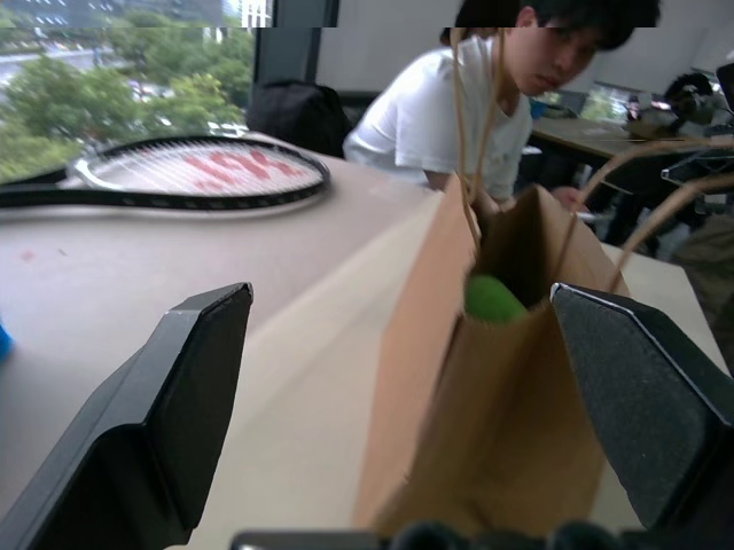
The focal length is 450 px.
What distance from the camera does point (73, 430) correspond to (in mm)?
61

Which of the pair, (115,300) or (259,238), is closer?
(115,300)

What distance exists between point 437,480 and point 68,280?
34.6 centimetres

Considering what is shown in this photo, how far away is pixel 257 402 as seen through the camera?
298 millimetres

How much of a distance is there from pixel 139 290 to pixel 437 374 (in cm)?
30.7

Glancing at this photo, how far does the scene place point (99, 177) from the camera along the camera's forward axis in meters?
0.514

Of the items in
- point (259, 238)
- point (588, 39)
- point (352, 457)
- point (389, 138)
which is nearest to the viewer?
point (352, 457)

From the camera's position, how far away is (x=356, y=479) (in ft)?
0.857

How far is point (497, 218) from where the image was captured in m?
0.261

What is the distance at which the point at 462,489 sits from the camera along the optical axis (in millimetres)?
191

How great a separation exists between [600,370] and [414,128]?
0.851 meters

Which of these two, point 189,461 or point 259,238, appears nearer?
point 189,461

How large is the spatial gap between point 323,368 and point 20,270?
0.268 metres

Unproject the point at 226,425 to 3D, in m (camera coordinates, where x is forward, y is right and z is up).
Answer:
(0.086, -0.026, -0.028)

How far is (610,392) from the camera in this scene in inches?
3.31

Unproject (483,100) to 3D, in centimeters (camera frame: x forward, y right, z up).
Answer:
(89.2, 23.3, 35.2)

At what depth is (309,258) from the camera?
481 millimetres

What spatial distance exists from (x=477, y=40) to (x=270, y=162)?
0.507 metres

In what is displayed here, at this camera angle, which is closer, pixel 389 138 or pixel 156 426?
pixel 156 426

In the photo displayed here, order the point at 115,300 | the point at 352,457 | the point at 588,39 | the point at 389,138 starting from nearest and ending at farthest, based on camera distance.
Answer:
the point at 352,457, the point at 115,300, the point at 588,39, the point at 389,138

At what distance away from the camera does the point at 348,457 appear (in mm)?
273

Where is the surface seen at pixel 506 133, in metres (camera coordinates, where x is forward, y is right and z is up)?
(1.010, 0.314, 0.323)

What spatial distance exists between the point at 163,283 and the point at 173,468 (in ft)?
1.182
